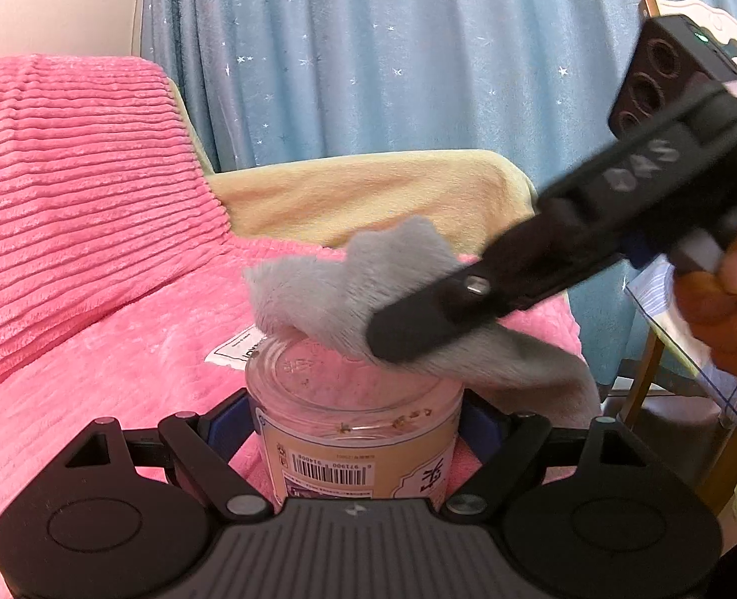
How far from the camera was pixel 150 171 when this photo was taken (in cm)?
50.4

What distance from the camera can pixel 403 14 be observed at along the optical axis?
578 millimetres

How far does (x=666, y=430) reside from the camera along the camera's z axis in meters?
0.649

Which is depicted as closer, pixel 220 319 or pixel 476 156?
pixel 220 319

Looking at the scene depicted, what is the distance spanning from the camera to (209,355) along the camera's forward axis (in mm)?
297

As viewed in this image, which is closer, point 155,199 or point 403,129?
point 155,199

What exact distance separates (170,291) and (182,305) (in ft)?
0.242

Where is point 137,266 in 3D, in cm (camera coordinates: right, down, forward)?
(-32.6, -4.8, 45.2)

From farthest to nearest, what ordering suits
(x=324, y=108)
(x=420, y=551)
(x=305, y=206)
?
(x=324, y=108)
(x=305, y=206)
(x=420, y=551)

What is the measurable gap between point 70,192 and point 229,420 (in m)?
0.458

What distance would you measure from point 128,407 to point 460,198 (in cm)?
51.0

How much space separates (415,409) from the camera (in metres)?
0.098

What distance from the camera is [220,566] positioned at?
4.3 centimetres

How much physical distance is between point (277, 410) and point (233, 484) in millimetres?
35

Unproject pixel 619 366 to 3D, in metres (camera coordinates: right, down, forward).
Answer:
(0.610, 0.159, 0.743)

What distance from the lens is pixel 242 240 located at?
667 mm

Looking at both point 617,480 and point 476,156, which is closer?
point 617,480

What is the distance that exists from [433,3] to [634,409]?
933mm

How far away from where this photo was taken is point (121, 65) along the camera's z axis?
46.0 cm

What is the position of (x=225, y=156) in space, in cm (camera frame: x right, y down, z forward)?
(-31.0, -31.4, 73.1)

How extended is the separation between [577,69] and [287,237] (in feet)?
2.197

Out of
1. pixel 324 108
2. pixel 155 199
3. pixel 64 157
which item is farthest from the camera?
pixel 324 108

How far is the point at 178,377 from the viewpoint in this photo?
0.264 m
